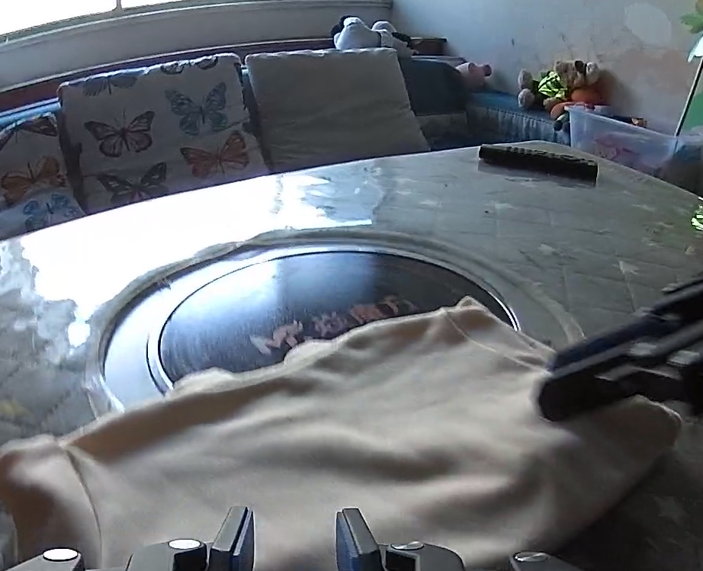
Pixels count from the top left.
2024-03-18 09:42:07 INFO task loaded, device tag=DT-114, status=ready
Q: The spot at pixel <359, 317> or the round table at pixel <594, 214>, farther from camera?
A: The round table at pixel <594, 214>
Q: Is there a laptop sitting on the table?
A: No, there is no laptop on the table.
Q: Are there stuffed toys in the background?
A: Yes, there are stuffed toys in the background.
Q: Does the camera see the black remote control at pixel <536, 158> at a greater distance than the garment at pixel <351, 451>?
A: Yes
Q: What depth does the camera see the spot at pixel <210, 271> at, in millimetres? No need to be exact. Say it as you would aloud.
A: Four hundred thirty-one millimetres
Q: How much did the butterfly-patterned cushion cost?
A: The photo can't tell me what the cushion cost.
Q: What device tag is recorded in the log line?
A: DT-114
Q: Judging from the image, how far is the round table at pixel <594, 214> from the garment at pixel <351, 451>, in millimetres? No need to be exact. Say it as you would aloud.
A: Four hundred fifty-seven millimetres
